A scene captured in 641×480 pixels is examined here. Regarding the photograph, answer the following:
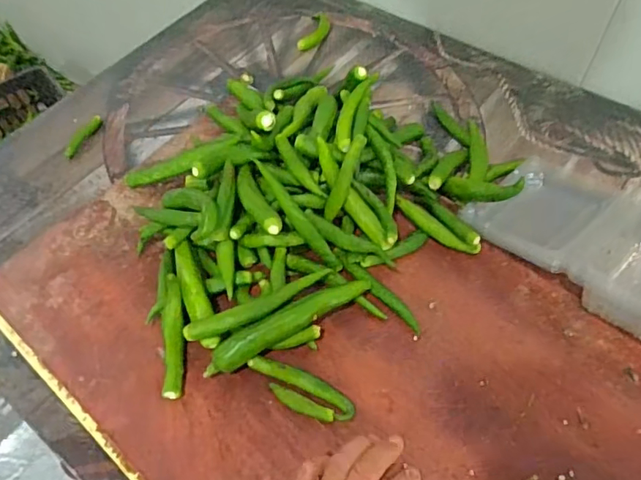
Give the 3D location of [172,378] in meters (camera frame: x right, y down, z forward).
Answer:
(-0.133, 0.124, 0.470)

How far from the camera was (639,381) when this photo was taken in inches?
18.07

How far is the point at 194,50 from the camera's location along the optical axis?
2.574 feet

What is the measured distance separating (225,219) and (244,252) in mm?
42

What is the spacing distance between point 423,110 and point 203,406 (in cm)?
44.7

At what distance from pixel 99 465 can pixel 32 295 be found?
19.8 cm

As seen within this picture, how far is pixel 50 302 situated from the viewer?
54.0 centimetres

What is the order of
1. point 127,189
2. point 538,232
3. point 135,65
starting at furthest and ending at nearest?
point 135,65 → point 127,189 → point 538,232

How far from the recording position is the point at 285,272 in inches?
20.86

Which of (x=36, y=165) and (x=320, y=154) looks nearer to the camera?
(x=320, y=154)

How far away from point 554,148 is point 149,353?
50.7 centimetres

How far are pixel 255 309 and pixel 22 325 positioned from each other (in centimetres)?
24.9

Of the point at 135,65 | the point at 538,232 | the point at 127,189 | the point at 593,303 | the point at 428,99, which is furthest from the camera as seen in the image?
the point at 135,65

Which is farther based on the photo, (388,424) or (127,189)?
(127,189)

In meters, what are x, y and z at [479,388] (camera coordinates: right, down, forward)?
(0.140, 0.131, 0.462)

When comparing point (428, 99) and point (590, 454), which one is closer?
point (590, 454)

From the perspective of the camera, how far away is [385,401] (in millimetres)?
462

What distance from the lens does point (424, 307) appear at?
0.510 metres

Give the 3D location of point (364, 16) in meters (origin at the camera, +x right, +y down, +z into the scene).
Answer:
(0.068, -0.344, 0.807)

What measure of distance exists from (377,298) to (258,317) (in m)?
0.117

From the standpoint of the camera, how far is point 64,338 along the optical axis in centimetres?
51.5

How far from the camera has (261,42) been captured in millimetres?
783

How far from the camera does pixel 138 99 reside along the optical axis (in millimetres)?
732
